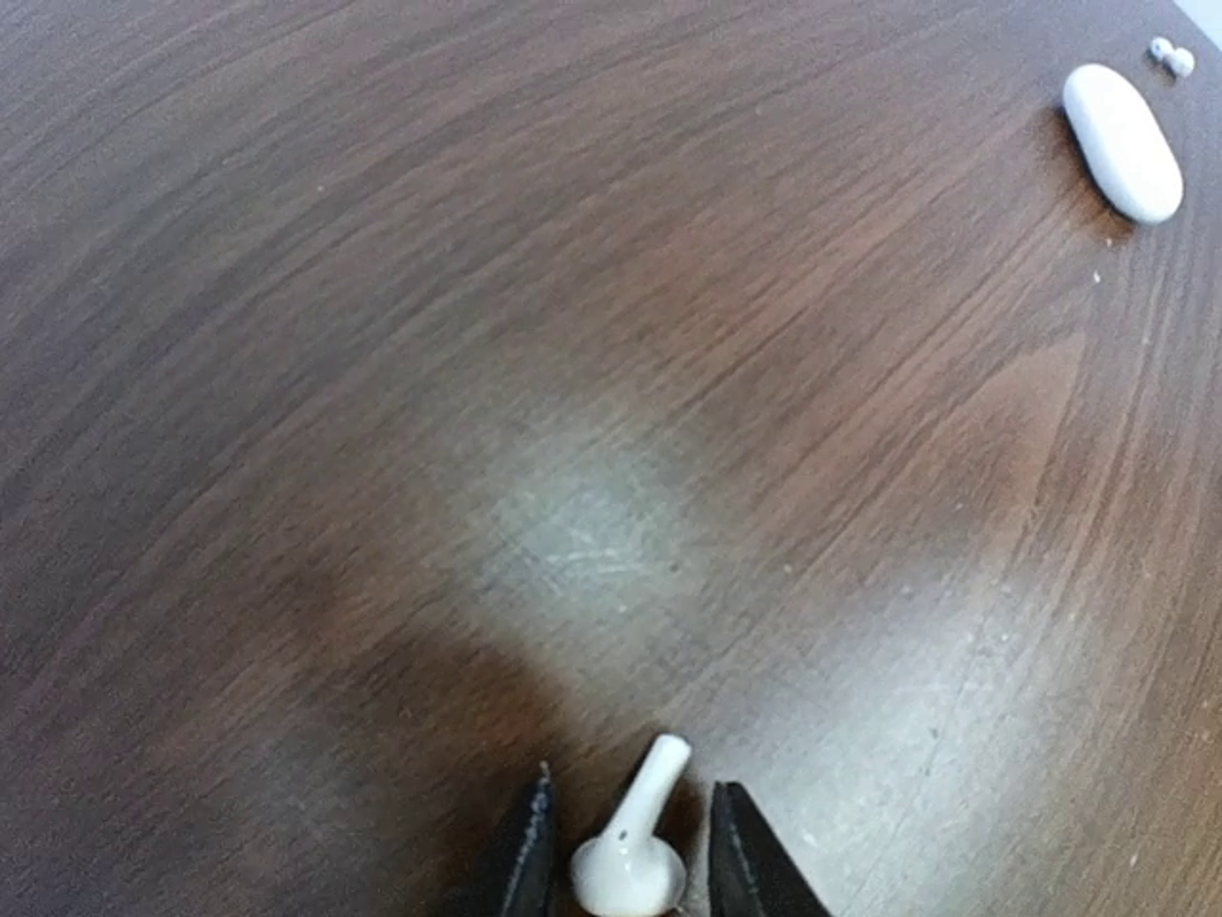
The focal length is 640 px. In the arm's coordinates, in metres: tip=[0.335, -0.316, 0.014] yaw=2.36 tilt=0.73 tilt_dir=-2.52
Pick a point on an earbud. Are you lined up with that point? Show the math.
Earbud: pixel (631, 874)
Going straight down, the gripper lands at: (633, 810)
Offset right in the picture ≈ -0.001 m
Offset up in the picture ≈ -0.009 m
Picture right, in the arm's axes = (cos(yaw), sin(yaw)) = (cos(2.36), sin(2.36)) = (-0.710, 0.704)
Picture up, in the arm's axes = (-sin(yaw), cos(yaw)) = (-0.704, -0.710)
Move = offset right * picture right + offset up * picture up = -0.001 * (-0.710, 0.704) + (-0.009) * (-0.704, -0.710) = (0.007, 0.006) m
Goal = tip + move = (0.335, -0.316) + (0.007, 0.006) = (0.342, -0.310) m
Distance to move = sqrt(0.007^2 + 0.006^2) = 0.009 m
Lined up (within 0.02 m)? 0.009 < 0.02, so yes
